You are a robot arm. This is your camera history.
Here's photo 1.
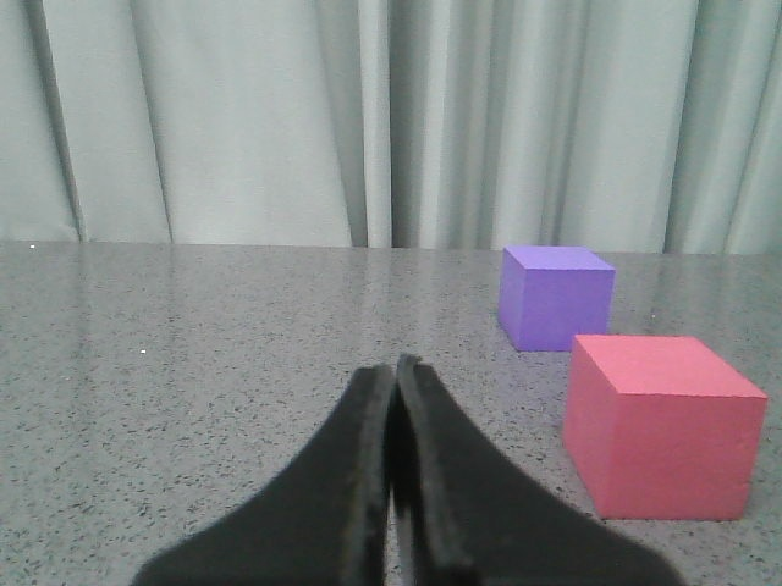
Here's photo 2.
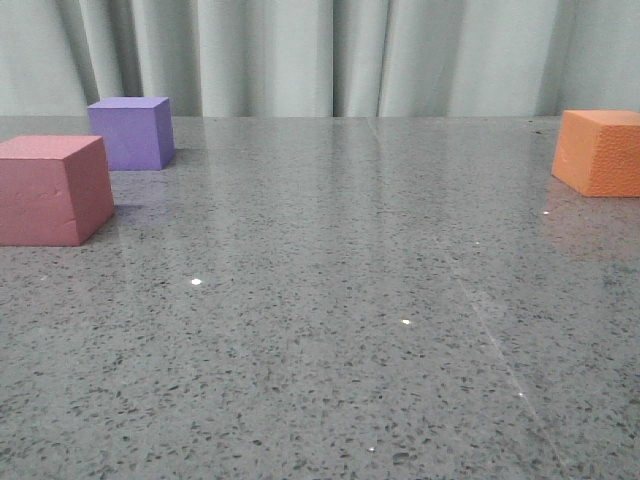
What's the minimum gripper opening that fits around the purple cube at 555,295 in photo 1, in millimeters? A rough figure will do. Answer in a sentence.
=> In reality, the purple cube at 555,295 in photo 1 is 82 mm wide.
